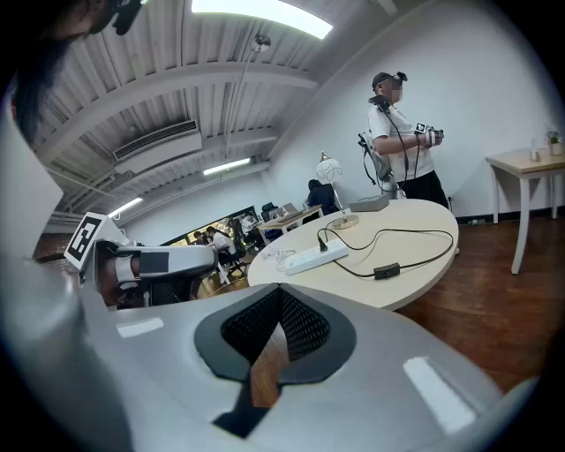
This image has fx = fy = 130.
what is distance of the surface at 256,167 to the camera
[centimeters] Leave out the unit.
373.2
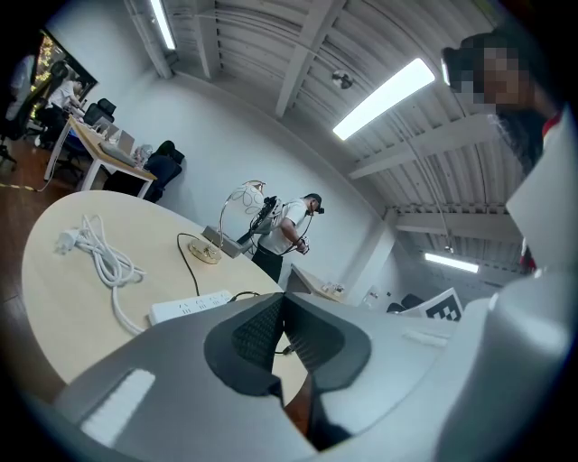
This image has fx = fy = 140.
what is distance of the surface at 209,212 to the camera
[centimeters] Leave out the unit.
178.2
